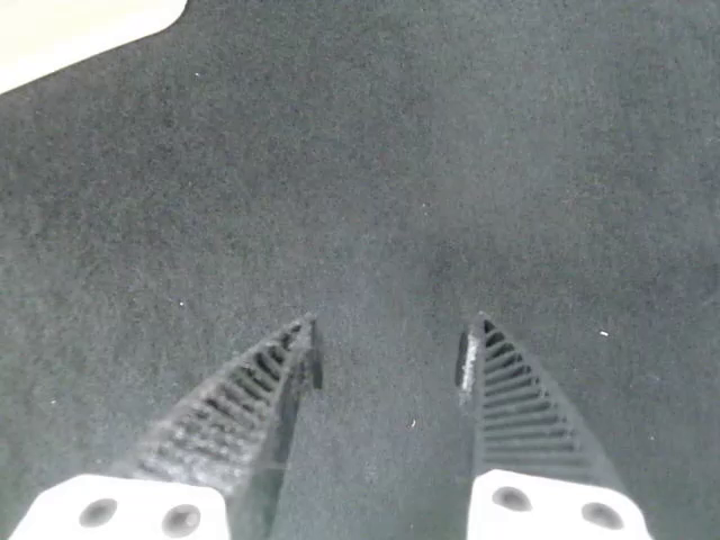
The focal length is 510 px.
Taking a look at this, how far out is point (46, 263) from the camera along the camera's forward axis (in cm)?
18.9

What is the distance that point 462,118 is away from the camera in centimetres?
19.5

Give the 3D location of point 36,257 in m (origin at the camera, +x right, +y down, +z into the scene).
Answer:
(-0.117, -0.002, 0.189)

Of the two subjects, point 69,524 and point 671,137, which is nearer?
point 69,524

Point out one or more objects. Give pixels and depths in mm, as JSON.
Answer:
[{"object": "basket", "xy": [69, 27], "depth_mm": 188}]

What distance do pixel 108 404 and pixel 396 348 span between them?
0.105 meters

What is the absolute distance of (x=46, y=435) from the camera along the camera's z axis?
18.2cm

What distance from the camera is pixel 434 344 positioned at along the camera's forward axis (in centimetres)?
18.5

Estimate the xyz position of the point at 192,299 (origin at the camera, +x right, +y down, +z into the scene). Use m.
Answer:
(-0.059, 0.013, 0.187)

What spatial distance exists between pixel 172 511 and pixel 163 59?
0.573 ft

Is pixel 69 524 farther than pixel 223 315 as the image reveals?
No

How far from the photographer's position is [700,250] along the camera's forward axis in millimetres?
190

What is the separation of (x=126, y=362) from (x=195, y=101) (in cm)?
10.0

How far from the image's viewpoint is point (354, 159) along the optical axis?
193 mm

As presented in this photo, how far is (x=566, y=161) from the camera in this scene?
0.194 metres

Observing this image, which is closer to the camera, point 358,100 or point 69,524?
point 69,524

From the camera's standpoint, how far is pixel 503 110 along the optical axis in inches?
7.69

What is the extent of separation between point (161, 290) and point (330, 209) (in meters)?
0.069
